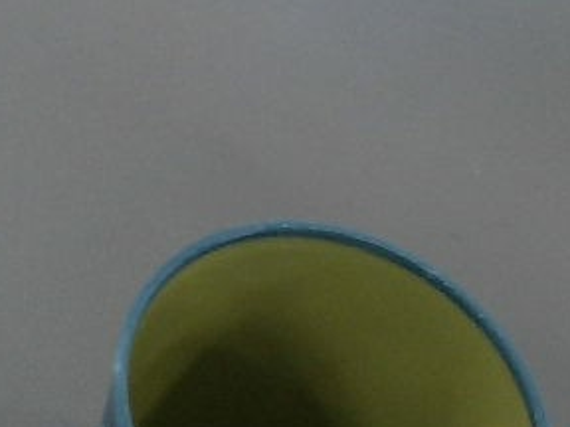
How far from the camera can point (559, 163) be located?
39.8cm

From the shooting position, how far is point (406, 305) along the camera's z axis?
19.5 centimetres

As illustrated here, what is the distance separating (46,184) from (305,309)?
13.3 cm

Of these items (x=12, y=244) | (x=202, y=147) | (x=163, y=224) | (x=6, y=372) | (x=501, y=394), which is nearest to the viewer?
(x=501, y=394)

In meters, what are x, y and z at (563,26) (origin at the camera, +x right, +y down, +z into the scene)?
(0.136, -0.091, 0.475)

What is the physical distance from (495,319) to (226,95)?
13.2 centimetres

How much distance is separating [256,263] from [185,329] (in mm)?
22

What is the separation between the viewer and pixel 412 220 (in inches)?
13.66

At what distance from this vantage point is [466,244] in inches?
13.64

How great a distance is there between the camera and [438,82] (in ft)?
1.350

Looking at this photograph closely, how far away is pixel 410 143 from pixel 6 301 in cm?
18.0

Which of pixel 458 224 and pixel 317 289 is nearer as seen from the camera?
pixel 317 289

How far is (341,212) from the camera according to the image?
0.337m

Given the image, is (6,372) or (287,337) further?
(6,372)

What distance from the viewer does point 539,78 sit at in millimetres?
436

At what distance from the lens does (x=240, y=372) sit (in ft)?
0.719

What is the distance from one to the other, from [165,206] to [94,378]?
0.075m

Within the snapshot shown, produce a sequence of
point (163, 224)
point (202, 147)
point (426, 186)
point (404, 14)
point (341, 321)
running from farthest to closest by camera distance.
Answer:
point (404, 14) > point (426, 186) > point (202, 147) > point (163, 224) > point (341, 321)

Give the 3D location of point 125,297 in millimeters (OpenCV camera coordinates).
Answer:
(-49, 26, 282)

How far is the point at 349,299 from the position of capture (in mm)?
200

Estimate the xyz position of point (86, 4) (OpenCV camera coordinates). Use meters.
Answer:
(-0.081, -0.085, 0.373)

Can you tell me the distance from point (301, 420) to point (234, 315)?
4.1 centimetres

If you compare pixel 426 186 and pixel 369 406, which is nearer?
pixel 369 406
